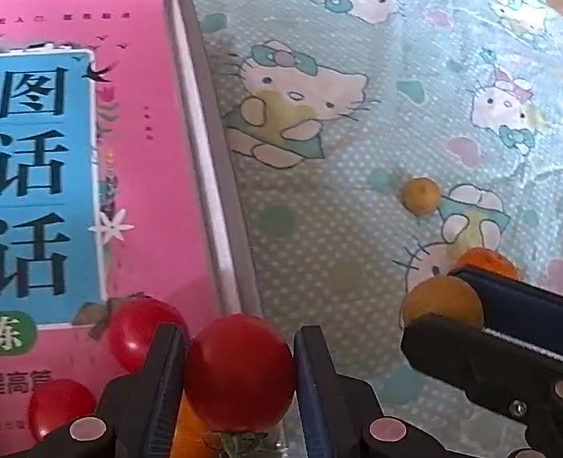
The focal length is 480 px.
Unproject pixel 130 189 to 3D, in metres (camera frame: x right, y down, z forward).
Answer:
(-0.072, -0.019, 0.221)

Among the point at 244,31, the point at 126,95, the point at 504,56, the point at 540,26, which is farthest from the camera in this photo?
the point at 540,26

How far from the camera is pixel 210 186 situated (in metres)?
0.23

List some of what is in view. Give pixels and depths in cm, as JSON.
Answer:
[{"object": "red tomato", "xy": [239, 371], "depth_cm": 10.9}, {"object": "pink book", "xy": [7, 182], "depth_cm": 20.0}, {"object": "tray", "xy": [211, 120], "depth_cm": 22.9}]

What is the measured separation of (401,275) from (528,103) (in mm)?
262

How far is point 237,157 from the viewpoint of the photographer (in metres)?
0.26

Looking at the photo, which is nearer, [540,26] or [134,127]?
[134,127]

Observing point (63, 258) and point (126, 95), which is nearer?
point (63, 258)

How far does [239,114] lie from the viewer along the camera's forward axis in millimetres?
276

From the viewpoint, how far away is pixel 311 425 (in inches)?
3.66

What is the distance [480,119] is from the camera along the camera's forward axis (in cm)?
36.1

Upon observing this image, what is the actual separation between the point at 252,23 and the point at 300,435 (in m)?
0.27

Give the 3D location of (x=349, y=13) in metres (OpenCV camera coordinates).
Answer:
(0.060, -0.182, 0.373)

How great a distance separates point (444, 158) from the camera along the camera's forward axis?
321mm

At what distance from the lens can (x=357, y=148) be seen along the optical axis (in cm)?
29.2

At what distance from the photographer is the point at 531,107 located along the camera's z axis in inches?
15.70

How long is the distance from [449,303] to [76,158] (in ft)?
0.60

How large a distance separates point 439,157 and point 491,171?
0.167ft
